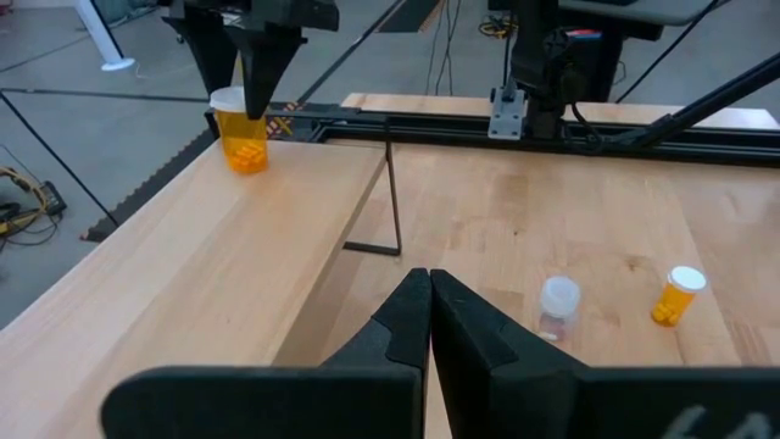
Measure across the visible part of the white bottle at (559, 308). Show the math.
Real size ~ 3.0 cm
Edges: (541, 305), (576, 312)
Size in pixels = sqrt((576 - 541)**2 + (312 - 305)**2) = 36 px
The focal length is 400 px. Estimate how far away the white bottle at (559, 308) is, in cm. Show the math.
Depth = focal length * real size / size in pixels = 400 * 3.0 / 36 = 33.3 cm
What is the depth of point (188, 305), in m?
0.260
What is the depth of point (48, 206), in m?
2.019
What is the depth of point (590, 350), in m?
0.365
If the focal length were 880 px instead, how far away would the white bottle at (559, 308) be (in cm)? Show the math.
Depth = focal length * real size / size in pixels = 880 * 3.0 / 36 = 73.3 cm
